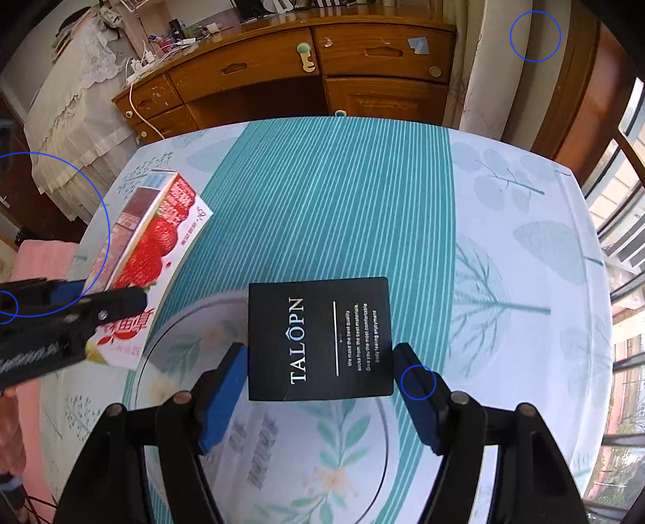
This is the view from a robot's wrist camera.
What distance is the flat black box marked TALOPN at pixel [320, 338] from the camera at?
about 11.8 cm
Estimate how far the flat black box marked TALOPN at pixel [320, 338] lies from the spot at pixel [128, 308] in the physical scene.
about 11.5 cm
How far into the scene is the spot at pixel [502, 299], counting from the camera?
about 15.0 cm
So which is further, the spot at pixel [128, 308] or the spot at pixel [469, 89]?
the spot at pixel [469, 89]
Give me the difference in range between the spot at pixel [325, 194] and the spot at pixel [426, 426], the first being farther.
about 14.5 cm
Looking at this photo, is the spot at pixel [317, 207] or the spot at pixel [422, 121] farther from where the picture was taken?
the spot at pixel [422, 121]
